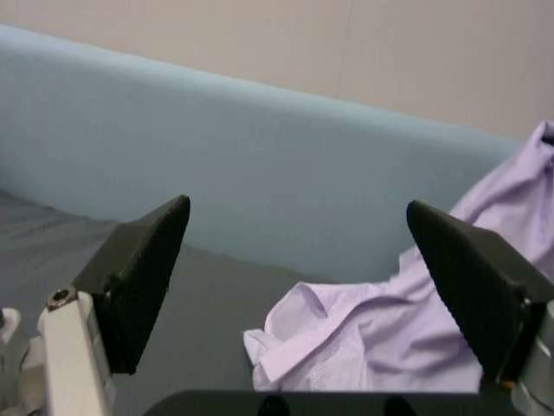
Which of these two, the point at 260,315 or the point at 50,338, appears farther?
the point at 260,315

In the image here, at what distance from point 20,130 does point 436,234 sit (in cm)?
107.1

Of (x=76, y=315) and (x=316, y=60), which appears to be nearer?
(x=76, y=315)

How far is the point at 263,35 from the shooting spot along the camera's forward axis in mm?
701

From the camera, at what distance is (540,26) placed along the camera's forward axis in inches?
24.20

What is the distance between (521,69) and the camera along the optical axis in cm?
64.2

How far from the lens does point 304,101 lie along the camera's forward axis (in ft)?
2.230

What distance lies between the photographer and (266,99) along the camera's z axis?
2.239ft

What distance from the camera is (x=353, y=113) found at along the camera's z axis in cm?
67.4

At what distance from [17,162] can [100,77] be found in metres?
0.373

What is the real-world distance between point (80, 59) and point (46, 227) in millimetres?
341

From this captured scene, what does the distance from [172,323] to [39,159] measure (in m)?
0.642

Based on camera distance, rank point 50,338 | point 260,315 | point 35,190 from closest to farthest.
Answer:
point 50,338, point 260,315, point 35,190

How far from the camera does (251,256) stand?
815mm

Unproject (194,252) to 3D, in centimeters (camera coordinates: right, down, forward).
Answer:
(-21.7, 8.6, 76.0)

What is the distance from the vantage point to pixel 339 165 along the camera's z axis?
2.316 feet

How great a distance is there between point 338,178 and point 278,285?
9.88 inches

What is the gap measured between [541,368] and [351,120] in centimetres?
63.7

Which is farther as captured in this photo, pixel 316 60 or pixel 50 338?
pixel 316 60

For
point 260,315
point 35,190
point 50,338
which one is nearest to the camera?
point 50,338

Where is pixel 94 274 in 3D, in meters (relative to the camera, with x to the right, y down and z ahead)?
(-0.052, 0.014, 0.081)

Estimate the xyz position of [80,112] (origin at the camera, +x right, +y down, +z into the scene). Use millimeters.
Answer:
(-526, -198, 755)

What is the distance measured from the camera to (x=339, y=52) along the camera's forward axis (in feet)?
2.249
